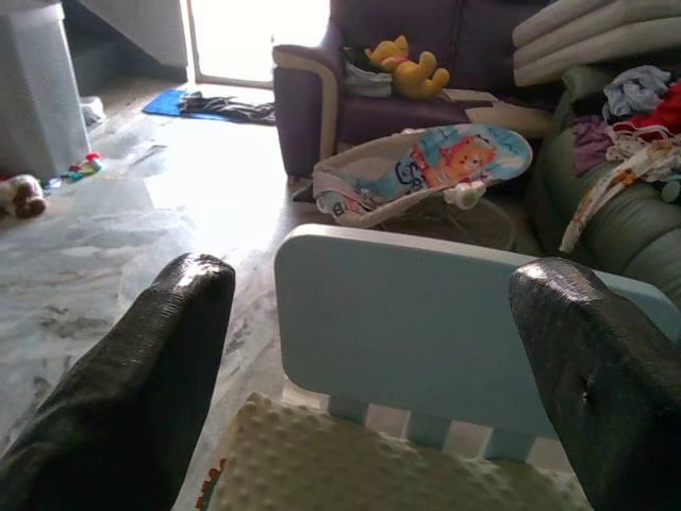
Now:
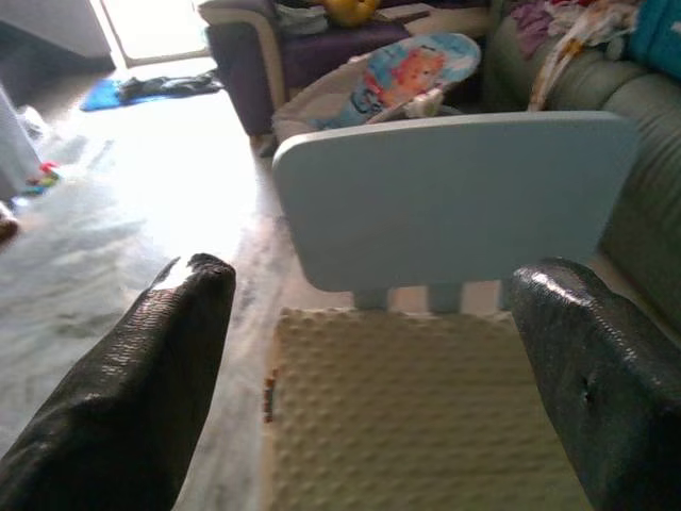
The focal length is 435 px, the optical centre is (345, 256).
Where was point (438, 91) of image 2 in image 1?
[482, 184]
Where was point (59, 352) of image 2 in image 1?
[34, 346]
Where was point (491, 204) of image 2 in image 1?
[500, 350]
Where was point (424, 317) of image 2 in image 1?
[399, 446]
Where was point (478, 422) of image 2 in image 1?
out of view
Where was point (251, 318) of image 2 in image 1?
[234, 364]
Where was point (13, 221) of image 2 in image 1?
[42, 202]
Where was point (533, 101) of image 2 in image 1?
[576, 219]
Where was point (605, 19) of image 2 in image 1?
[666, 160]
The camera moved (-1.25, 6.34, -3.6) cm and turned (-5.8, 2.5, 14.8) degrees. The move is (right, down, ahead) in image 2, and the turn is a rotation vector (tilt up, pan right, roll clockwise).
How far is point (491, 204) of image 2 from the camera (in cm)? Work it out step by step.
In image 1: (500, 350)
Lens distortion: small
Without the rotation = (500, 350) rotated by (5.8, -2.5, -14.8) degrees = (490, 265)
Disparity in y = 265 − 204 = 61 px
Pixels from centre = 265 − 256 = 9 px
Depth = (focal length × move down − pixels from centre × move ahead) ÷ disparity = (435 × 6.34 − 9 × (-3.6)) ÷ 61 = (2757.9 − (-32.4)) ÷ 61 = 2790.3 ÷ 61 = 45.7 cm
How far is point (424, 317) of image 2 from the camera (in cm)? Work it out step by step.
In image 1: (399, 446)
Lens distortion: small
Without the rotation = (399, 446) rotated by (5.8, -2.5, -14.8) degrees = (418, 378)
Disparity in y = 378 − 317 = 61 px
Pixels from centre = 378 − 256 = 122 px
Depth = (focal length × move down − pixels from centre × move ahead) ÷ disparity = (435 × 6.34 − 122 × (-3.6)) ÷ 61 = (2757.9 − (-439.2)) ÷ 61 = 3197.1 ÷ 61 = 52.4 cm
